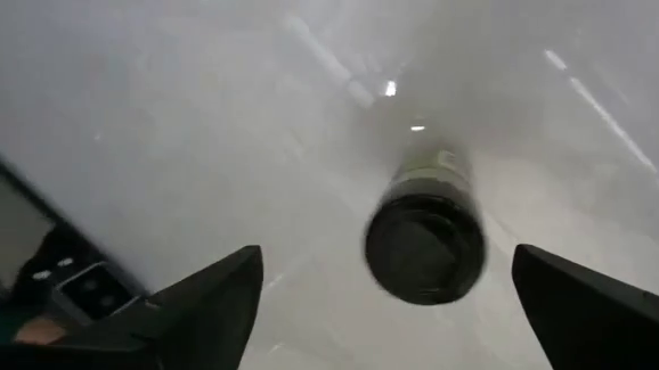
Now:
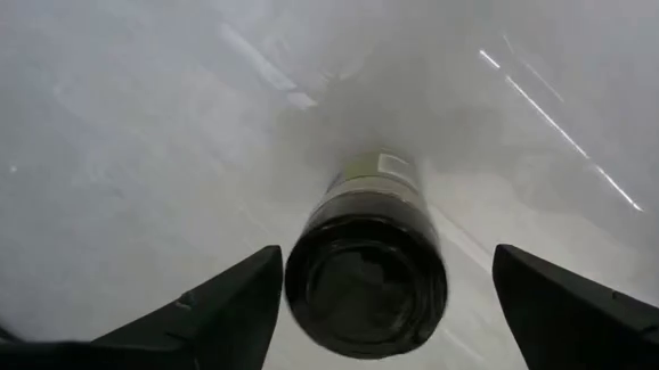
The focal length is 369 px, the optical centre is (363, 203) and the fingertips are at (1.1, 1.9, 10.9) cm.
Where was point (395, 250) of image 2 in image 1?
[449, 224]
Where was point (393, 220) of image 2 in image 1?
[450, 200]
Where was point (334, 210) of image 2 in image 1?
[403, 190]
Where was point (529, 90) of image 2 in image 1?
[594, 94]
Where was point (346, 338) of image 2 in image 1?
[404, 286]
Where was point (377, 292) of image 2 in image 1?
[432, 254]
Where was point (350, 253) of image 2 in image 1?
[415, 223]
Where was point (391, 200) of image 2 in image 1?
[448, 187]
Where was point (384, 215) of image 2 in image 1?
[443, 196]
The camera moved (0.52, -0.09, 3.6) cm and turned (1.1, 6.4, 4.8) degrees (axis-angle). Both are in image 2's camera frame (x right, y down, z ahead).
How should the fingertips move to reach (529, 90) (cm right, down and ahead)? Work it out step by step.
In image 1: (594, 94)
Lens distortion: small
Without the rotation = (594, 94) rotated by (-1.1, -6.4, -4.8) degrees = (530, 92)
Parallax in y = 92 - 90 = 2 px, too small to triangulate
Estimated depth: about 17.7 cm
Right of the camera: about 8.1 cm
Down from the camera: about -5.5 cm
Offset = (right, down, depth) - fingertips = (8.1, -5.5, 17.7) - (1.1, 1.9, 10.9) = (7.0, -7.4, 6.8) cm
Would closing now pinch that exact spot? no
